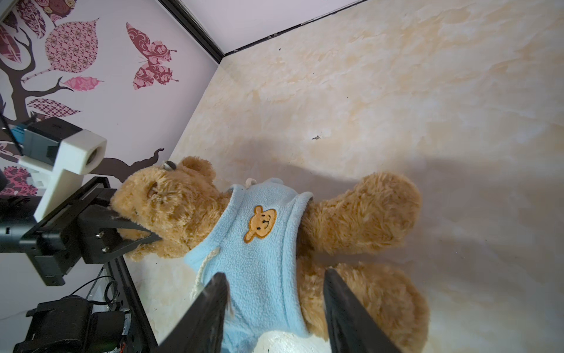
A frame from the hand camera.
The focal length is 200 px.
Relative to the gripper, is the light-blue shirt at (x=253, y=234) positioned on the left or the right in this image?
left
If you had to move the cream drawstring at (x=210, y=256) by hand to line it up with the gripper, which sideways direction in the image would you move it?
right
